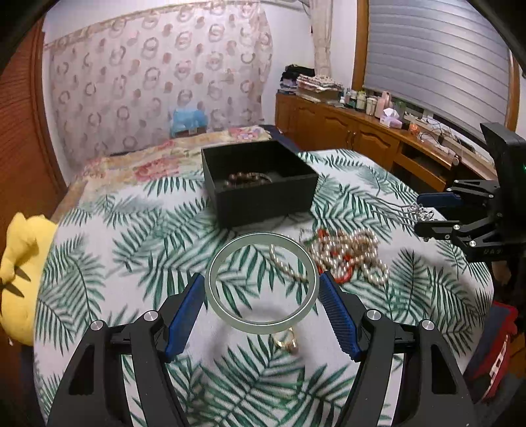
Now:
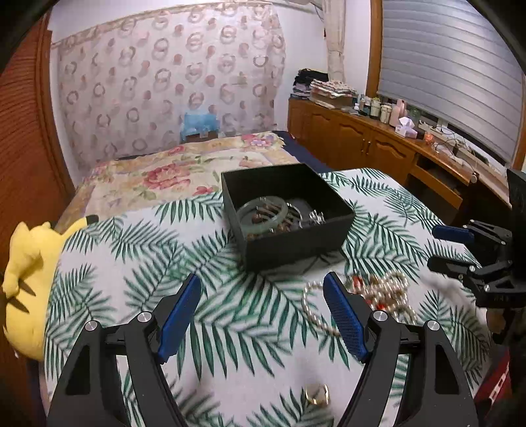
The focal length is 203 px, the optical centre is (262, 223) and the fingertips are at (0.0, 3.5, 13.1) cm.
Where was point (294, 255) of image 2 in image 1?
[264, 214]
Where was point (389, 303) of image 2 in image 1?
[357, 254]
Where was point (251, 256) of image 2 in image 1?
[223, 209]
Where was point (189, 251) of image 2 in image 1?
[171, 215]
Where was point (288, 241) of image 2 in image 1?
[256, 198]
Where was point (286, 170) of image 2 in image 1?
[259, 146]
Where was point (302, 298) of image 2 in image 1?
[270, 249]
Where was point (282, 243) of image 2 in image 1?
[251, 199]
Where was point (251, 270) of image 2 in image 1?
[224, 227]
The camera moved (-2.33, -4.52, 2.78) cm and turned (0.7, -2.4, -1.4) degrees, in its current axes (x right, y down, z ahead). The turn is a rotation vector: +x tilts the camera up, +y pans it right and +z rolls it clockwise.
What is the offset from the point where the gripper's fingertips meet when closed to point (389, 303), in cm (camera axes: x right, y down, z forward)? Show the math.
In image 1: (357, 254)
Lens distortion: too large to triangulate
Estimated depth ≈ 17.6 cm
Right of the camera ≈ 13.8 cm
Down from the camera ≈ 8.6 cm
Offset = (right, down, depth) - fingertips = (13.8, 8.6, 17.6) - (0.0, 3.5, 13.1) = (13.8, 5.1, 4.5) cm
Is that point where the fingertips would close? no
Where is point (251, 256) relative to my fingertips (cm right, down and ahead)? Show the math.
In image 1: (223, 209)
Lens distortion: small
With the camera's turn undone = (223, 209) rotated by (-0.7, 2.4, 1.4) degrees = (232, 211)
Disparity in y = 211 - 256 = -45 px
Pixels from centre = 211 - 223 = -12 px
Depth = (focal length · move down - pixels from centre · move ahead) / disparity = (203 · (-4.52) - (-12) · 2.78) / (-45) = (-917.56 - (-33.36)) / (-45) = -884.2 / (-45) = 19.6 cm
Right of the camera = (x - centre x) · depth / focal length = (251 - 262) · 19.6 / 203 = -1.1 cm
Down from the camera = (y - centre y) · depth / focal length = (256 - 223) · 19.6 / 203 = 3.2 cm
Offset = (right, down, depth) - fingertips = (-1.1, 3.2, 19.6) - (0.0, 3.5, 13.1) = (-1.1, -0.3, 6.5) cm
Is that point where the fingertips would close? no
